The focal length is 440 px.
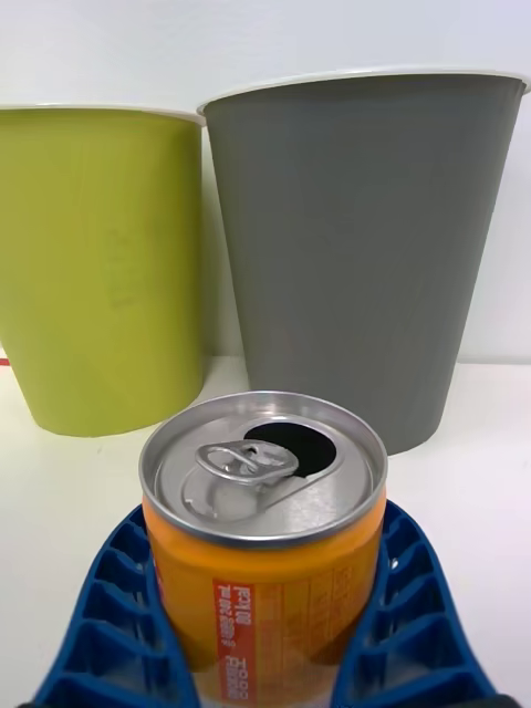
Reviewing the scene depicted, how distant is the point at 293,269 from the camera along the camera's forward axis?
253 millimetres

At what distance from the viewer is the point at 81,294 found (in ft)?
0.965

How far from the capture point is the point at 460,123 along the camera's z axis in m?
0.209

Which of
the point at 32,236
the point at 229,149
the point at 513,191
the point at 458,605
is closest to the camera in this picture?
the point at 458,605

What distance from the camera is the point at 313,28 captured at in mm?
352

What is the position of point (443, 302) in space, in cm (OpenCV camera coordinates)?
(11.1, -3.3, 26.4)

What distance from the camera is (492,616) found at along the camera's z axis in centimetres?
19.3

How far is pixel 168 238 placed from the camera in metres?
0.311

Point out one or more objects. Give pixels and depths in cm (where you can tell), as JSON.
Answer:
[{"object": "gray bin", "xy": [360, 243], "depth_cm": 23.6}, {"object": "light green bin", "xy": [105, 259], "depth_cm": 28.8}, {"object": "orange-and-white can", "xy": [267, 543]}]

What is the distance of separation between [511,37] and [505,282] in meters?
0.197

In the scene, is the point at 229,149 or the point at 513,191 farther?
the point at 513,191

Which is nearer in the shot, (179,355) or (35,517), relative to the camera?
(35,517)

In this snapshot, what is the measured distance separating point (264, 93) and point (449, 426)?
0.266 metres

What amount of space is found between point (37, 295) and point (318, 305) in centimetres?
18.8

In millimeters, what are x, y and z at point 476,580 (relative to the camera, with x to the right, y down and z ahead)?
(105, 109, 211)

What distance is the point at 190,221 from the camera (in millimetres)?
330

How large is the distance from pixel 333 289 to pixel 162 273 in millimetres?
133

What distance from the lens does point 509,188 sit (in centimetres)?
37.6
